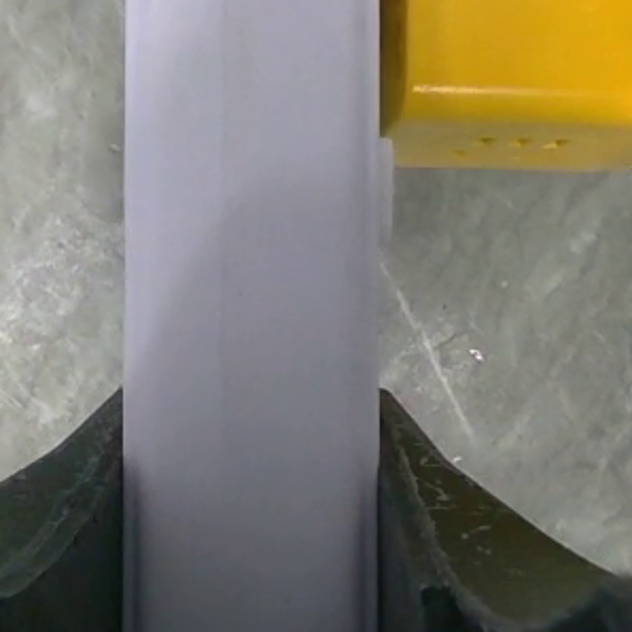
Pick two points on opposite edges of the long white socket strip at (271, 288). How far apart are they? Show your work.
Actual size ≈ 2.9 cm
Opposite edges: (126, 288), (376, 288)
Size in pixels = 376 − 126 = 250 px
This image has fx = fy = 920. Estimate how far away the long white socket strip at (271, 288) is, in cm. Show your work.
Depth = focal length × actual size / size in pixels = 920 × 2.9 / 250 = 10.7 cm
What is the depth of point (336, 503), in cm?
10.5
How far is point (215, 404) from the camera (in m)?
0.105
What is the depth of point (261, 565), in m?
0.105
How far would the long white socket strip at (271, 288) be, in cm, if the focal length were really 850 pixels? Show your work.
Depth = focal length × actual size / size in pixels = 850 × 2.9 / 250 = 9.9 cm
